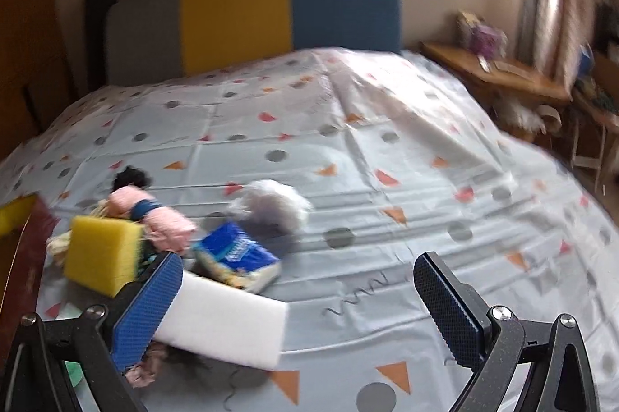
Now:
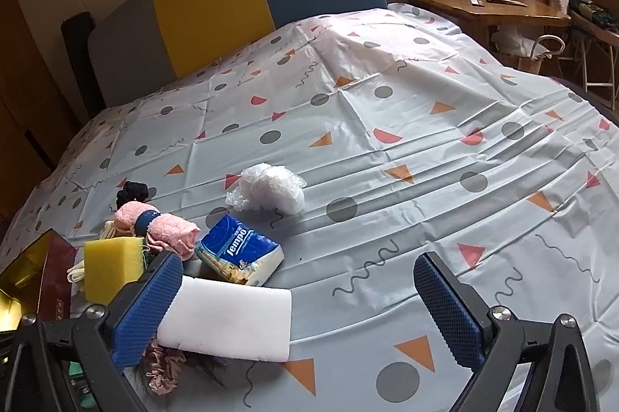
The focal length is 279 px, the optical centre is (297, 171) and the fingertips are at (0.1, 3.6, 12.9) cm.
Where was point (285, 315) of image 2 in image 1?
[279, 326]
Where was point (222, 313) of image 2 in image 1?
[219, 316]
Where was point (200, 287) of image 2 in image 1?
[203, 287]
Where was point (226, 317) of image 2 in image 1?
[222, 320]
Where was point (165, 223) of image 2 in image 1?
[164, 216]
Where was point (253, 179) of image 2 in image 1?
[261, 193]
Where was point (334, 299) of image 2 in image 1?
[324, 318]
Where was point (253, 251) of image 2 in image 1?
[253, 261]
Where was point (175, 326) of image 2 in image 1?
[172, 324]
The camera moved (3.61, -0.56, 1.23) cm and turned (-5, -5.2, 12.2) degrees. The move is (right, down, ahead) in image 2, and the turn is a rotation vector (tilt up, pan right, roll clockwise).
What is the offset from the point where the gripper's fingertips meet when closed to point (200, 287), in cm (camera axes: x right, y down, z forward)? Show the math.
Match in image 1: (203, 287)
Lens distortion: too large to triangulate
Depth by eye ≈ 17.8 cm
Right of the camera ≈ -6.9 cm
Down from the camera ≈ 8.3 cm
Offset = (right, down, depth) − fingertips = (-6.9, 8.3, 17.8) − (0.1, 3.6, 12.9) = (-7.0, 4.7, 4.9) cm
Between the fingers? no
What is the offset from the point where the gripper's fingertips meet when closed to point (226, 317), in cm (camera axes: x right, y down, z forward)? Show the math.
Match in image 1: (222, 320)
Lens distortion: too large to triangulate
Depth by eye ≈ 17.1 cm
Right of the camera ≈ -5.0 cm
Down from the camera ≈ 10.2 cm
Offset = (right, down, depth) − fingertips = (-5.0, 10.2, 17.1) − (0.1, 3.6, 12.9) = (-5.1, 6.6, 4.2) cm
Between the fingers? no
